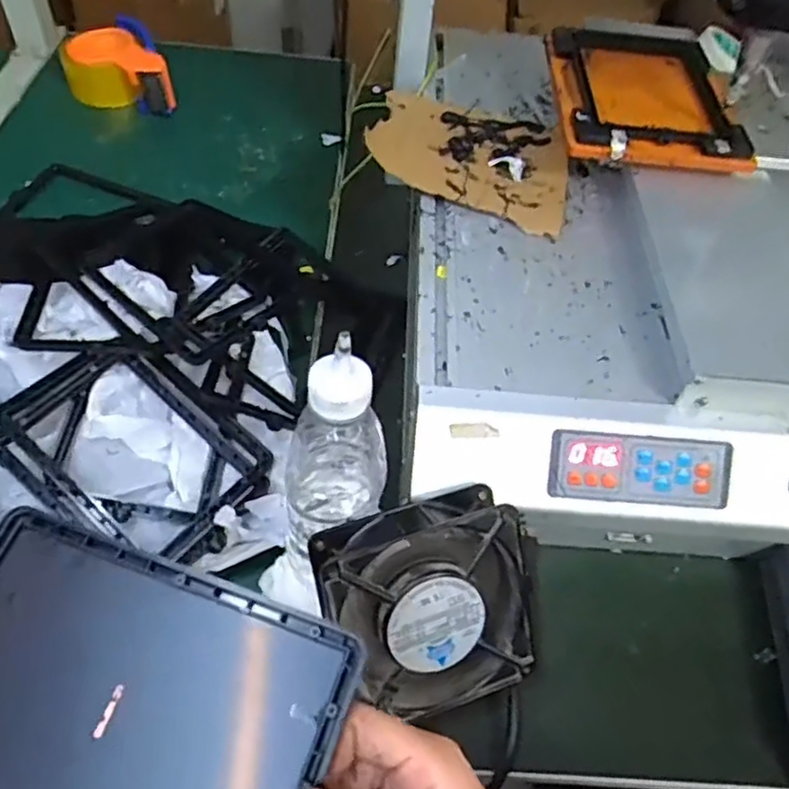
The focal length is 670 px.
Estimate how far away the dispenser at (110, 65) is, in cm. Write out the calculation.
Edge pixels: (61, 65), (167, 65)
True span ≈ 12.9 cm
Span in pixels = 167 − 61 = 106 px
Depth = focal length × true span ÷ span in pixels = 670 × 12.9 ÷ 106 = 81.5 cm
